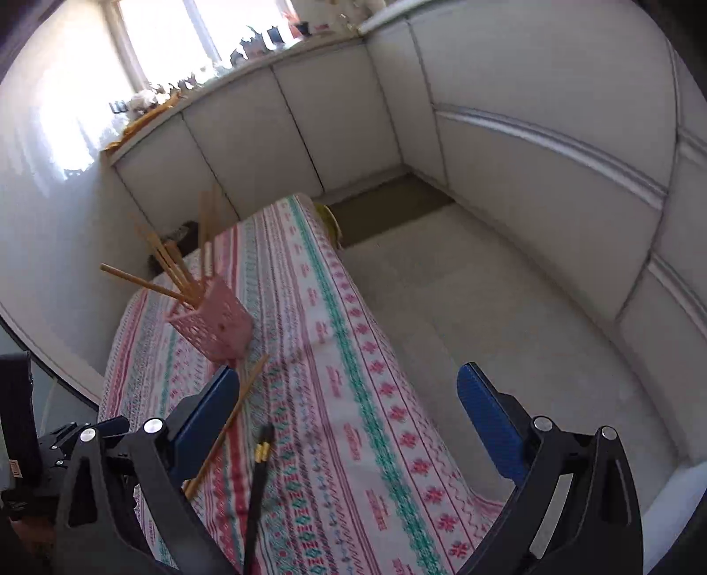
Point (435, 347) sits 24 inches from the camera.
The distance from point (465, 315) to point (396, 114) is 35 inches.
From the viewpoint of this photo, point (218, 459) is 10 inches away.
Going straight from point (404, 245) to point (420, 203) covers 11 inches.
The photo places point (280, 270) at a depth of 18 inches.
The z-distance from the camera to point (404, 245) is 36 inches.
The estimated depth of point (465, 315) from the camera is 26 inches.
